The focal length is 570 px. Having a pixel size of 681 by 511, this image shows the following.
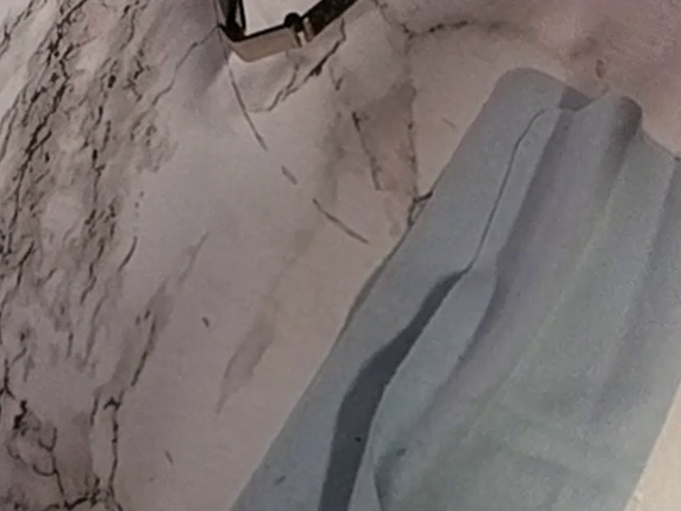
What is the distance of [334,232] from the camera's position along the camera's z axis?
116 millimetres

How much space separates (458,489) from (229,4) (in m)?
0.101

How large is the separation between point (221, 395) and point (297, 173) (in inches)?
1.89

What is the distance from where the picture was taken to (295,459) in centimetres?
10.6

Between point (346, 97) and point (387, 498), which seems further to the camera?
point (346, 97)

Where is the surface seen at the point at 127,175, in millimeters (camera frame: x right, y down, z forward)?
(-47, -19, 122)

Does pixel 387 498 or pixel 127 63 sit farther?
pixel 127 63

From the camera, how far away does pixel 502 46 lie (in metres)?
0.125

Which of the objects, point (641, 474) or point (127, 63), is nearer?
point (641, 474)

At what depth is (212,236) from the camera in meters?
0.117

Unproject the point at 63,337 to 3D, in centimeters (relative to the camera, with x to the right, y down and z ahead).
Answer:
(-6.0, 1.7, 11.4)

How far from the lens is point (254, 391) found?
0.110 meters

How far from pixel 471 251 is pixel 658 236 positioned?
0.142ft

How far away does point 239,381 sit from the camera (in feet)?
0.362

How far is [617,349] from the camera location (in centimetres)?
10.7

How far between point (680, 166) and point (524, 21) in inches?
1.99

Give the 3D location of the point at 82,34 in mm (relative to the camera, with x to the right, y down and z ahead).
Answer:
(-67, -59, 132)

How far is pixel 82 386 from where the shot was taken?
0.111m

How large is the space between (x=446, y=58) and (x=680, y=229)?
0.065 metres

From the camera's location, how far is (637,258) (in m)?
0.112

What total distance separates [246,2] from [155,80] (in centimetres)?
2.9
